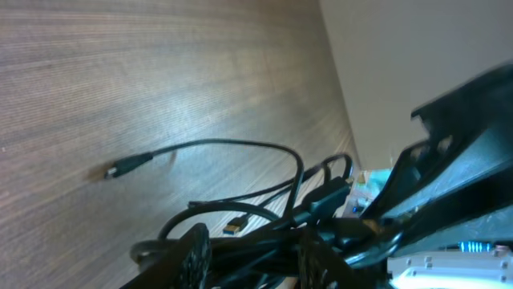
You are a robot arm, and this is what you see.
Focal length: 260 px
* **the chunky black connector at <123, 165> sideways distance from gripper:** left: 0.135 metres
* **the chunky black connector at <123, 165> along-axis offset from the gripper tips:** 0.155 metres
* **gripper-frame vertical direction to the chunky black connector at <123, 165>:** down
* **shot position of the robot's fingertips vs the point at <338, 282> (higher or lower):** higher
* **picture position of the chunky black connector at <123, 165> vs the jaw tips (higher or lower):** higher
